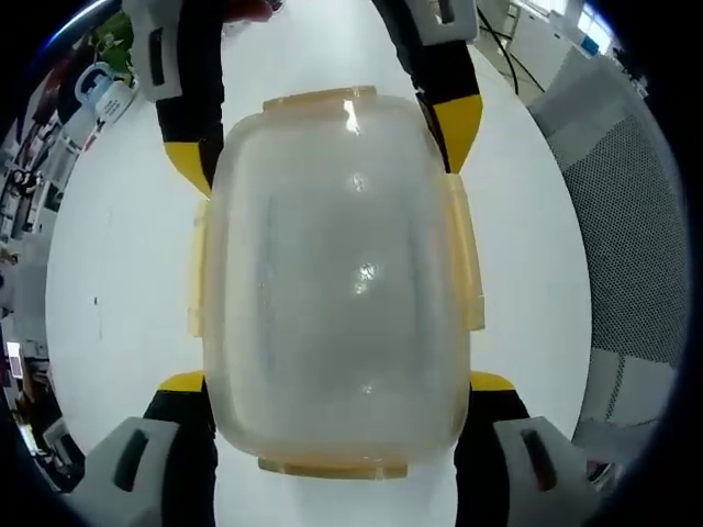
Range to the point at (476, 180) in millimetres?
157
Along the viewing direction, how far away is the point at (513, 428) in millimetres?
48
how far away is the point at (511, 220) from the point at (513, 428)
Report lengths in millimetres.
155
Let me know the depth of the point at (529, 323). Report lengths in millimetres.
132
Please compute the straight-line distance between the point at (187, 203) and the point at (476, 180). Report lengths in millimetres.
263
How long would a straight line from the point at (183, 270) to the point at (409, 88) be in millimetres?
282
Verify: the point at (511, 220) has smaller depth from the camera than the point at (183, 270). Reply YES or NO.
YES.
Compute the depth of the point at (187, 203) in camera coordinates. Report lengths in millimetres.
185
